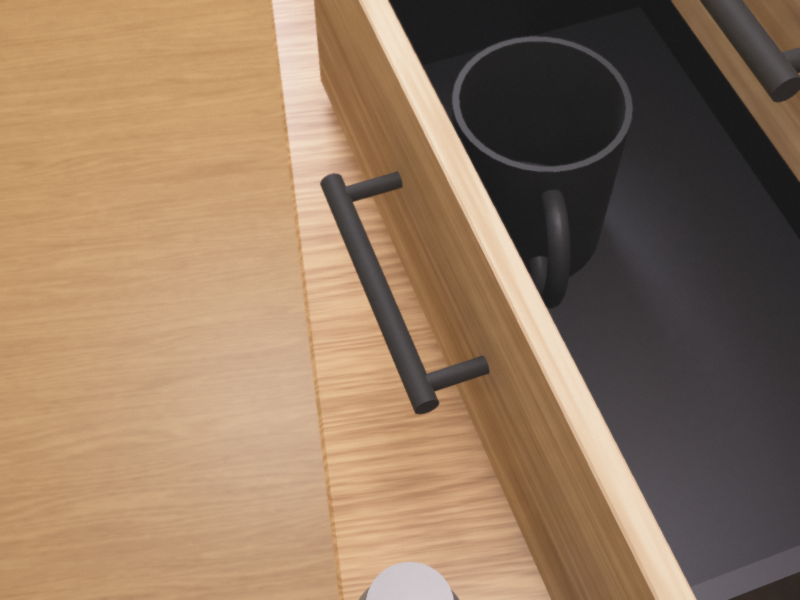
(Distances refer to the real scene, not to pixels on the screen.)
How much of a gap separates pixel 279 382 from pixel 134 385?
0.20 m

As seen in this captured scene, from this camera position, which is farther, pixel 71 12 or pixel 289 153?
pixel 71 12

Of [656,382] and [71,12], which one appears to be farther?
[71,12]

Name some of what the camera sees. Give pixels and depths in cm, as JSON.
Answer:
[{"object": "mug", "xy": [545, 126], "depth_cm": 56.3}]

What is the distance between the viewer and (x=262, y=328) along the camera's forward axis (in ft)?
5.05

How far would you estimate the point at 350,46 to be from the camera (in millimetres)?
523

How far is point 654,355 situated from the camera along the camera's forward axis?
531 mm

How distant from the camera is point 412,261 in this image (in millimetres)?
534

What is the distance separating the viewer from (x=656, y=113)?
2.010 feet

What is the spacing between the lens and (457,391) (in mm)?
533

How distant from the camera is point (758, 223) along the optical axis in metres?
0.57

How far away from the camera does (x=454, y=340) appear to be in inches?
19.59

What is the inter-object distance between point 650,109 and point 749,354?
160 mm

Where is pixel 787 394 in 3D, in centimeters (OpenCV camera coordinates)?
(18.4, 4.5, 52.0)

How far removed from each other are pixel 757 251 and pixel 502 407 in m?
0.19

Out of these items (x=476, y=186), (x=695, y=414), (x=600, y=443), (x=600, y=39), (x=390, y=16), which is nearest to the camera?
(x=600, y=443)

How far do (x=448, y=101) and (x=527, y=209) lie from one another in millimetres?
143

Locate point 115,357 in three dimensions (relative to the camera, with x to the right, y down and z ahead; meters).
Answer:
(-0.393, 0.079, 1.515)
